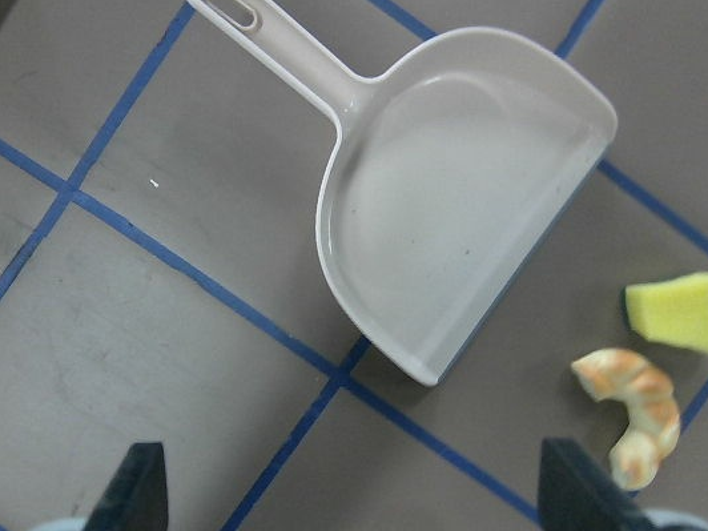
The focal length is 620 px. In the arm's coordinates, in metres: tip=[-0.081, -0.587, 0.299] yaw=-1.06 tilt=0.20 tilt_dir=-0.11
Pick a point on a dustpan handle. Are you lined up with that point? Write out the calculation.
Dustpan handle: at (233, 3)
Going straight down, the gripper lands at: (285, 328)
Gap right in the picture ≈ -0.033 m
Gap up in the picture ≈ 0.207 m
Picture right, in the arm's axes = (cos(yaw), sin(yaw)) = (cos(-1.06), sin(-1.06)) = (0.489, -0.872)
Picture up, in the arm's axes = (-sin(yaw), cos(yaw)) = (0.872, 0.489)
Move = gap right × picture right + gap up × picture up = -0.033 × (0.489, -0.872) + 0.207 × (0.872, 0.489) = (0.164, 0.130) m
Target = tip + move = (-0.081, -0.587) + (0.164, 0.130) = (0.083, -0.457) m
Length of the move = √(0.164² + 0.130²) = 0.209 m
Lined up (within 0.02 m)? 0.209 ≥ 0.02, so no
